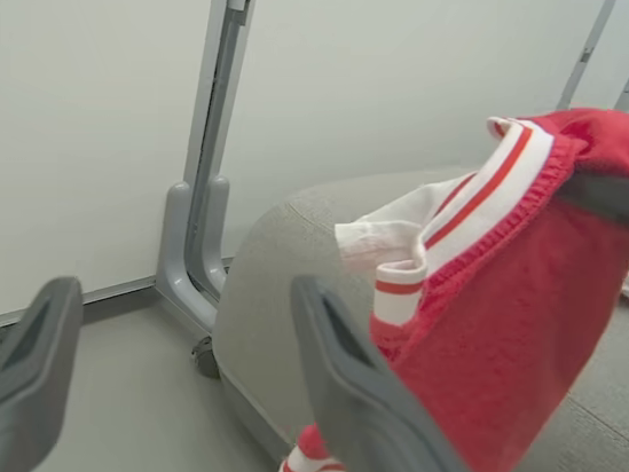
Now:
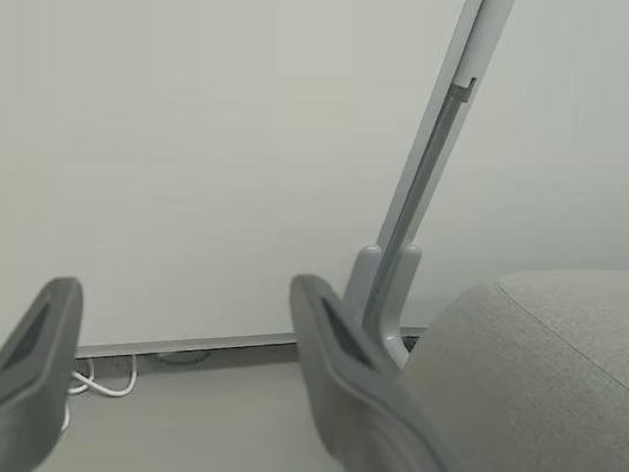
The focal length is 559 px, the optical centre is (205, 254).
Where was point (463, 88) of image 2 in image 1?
[239, 11]
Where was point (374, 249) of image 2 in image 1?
[182, 186]
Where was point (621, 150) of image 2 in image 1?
[396, 60]
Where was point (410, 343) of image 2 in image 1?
[226, 273]
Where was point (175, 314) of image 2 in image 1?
out of view
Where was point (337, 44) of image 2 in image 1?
out of view
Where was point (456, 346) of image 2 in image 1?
[259, 270]
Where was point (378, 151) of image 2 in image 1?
[165, 85]
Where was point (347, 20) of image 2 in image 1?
out of view
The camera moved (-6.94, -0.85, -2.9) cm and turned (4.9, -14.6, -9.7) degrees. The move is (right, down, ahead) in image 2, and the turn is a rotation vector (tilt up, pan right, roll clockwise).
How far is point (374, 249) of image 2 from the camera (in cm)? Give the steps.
Match in image 1: (182, 186)
Lens distortion: small
Corrected for the turn = (182, 186) rotated by (-4.9, 14.6, 9.7) degrees = (333, 242)
Parallax in x = 333 - 374 = -41 px
Pixels from centre = 333 - 205 = 128 px
Depth = (focal length · move right - pixels from centre · move ahead) / parallax = (559 · (-6.94) - 128 · (-2.9)) / (-41) = (-3879.46 - (-371.2)) / (-41) = -3508.26 / (-41) = 85.6 cm
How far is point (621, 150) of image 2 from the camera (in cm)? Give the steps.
Match in image 1: (396, 60)
Lens distortion: too large to triangulate
Estimated depth ≈ 90.7 cm
